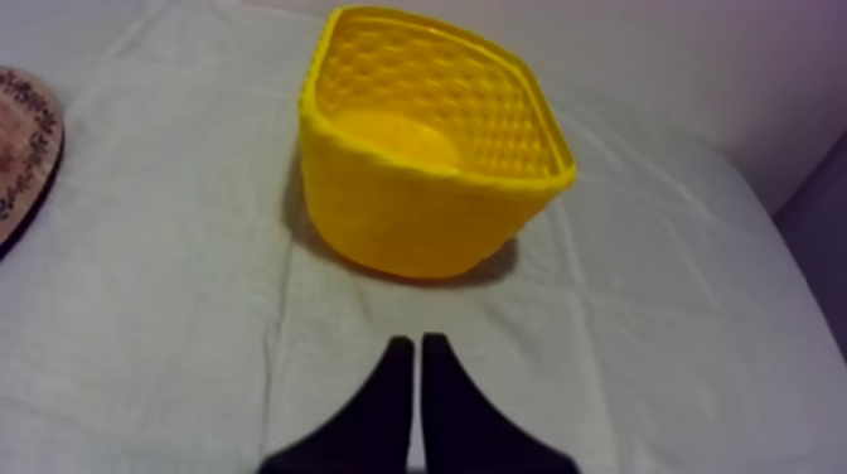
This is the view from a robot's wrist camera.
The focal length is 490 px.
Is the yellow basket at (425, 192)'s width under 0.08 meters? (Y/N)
N
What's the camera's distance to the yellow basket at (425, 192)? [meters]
roughly 0.26 meters
